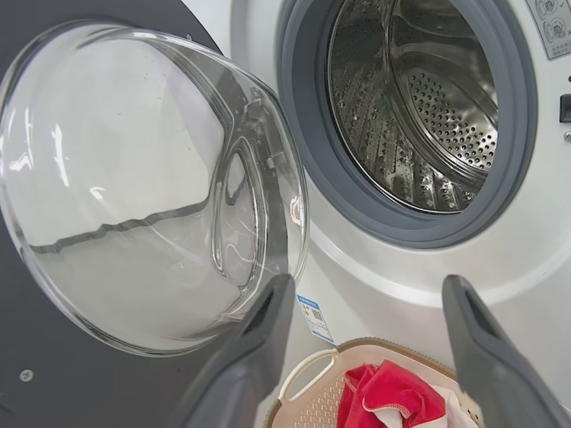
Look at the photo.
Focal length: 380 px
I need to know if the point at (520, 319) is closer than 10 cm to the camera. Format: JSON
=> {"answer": false}
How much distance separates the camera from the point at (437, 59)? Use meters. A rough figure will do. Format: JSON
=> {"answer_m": 0.63}
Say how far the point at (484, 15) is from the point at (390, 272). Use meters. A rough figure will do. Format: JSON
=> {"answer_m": 0.35}
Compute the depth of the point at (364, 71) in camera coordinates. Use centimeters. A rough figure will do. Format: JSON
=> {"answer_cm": 63}
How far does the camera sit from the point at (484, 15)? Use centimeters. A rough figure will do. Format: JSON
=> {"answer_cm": 28}
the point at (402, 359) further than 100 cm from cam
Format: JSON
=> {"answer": false}
